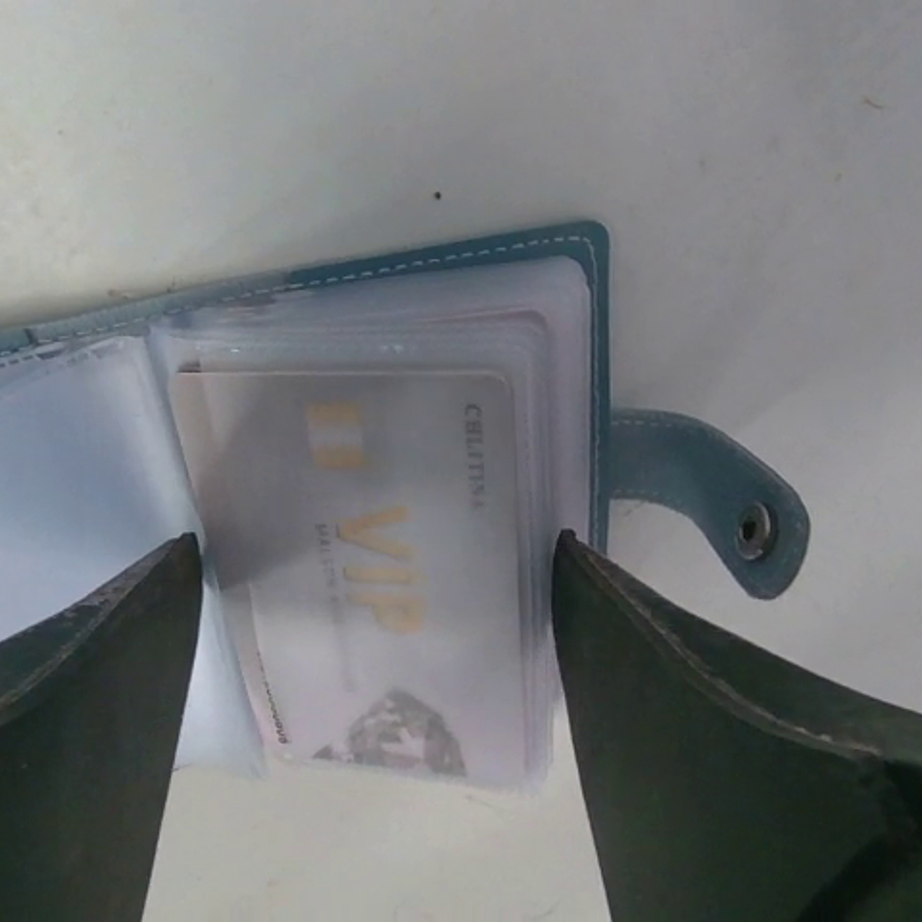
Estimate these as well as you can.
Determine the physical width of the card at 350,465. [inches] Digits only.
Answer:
2.1
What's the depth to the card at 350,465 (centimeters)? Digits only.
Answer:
12.9
